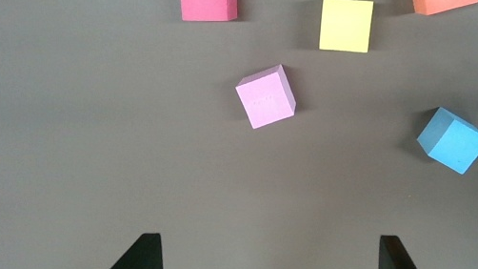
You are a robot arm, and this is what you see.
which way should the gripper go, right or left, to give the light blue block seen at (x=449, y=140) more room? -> left
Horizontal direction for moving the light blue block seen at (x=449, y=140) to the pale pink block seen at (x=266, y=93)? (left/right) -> left
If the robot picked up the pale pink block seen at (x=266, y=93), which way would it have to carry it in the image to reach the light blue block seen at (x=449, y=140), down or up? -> down
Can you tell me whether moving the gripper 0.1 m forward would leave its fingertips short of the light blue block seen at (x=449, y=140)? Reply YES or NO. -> YES
